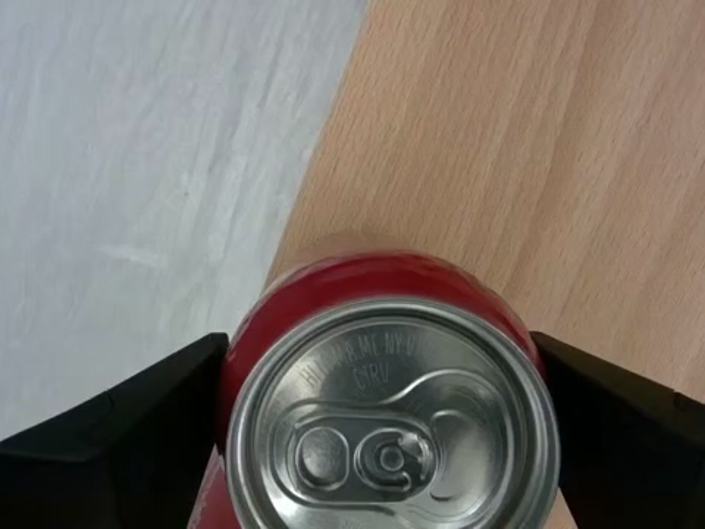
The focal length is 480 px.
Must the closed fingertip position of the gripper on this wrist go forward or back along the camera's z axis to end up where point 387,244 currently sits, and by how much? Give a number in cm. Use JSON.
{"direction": "forward", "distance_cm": 9.0}

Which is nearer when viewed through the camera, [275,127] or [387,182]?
[387,182]

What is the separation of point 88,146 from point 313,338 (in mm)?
326

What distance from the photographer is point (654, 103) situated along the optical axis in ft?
0.658

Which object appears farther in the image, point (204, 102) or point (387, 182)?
point (204, 102)

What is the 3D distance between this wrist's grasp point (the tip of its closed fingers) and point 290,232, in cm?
9.9

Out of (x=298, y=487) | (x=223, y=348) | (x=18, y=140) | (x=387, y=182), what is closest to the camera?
(x=298, y=487)

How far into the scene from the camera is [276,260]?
200 millimetres

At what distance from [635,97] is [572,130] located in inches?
1.12

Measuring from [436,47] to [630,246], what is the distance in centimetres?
11.6

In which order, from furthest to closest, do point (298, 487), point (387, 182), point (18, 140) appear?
point (18, 140)
point (387, 182)
point (298, 487)

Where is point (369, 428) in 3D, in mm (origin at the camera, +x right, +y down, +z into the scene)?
(3, 27, 78)

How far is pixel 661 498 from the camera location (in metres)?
0.066

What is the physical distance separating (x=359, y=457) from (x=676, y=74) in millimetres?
208

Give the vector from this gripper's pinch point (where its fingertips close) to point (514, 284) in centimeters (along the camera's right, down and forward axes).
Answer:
(6.5, -1.2, 9.6)

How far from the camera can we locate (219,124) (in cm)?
33.2

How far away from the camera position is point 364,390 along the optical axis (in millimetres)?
78

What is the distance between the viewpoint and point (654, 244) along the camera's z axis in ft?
0.679

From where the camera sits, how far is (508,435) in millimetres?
79

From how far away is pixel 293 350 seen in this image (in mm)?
78

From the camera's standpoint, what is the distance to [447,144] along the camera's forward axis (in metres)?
0.197

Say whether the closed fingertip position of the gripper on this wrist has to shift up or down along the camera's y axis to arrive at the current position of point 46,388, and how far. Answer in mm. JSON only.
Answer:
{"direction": "down", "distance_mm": 75}

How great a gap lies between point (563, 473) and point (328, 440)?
0.045 metres

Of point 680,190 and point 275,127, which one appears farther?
point 275,127

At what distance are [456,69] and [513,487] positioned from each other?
0.533 feet

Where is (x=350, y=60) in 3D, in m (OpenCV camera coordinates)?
(-0.001, -0.082, 0.192)

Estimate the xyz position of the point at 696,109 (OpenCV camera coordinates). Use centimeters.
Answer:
(14.0, -6.3, 20.1)
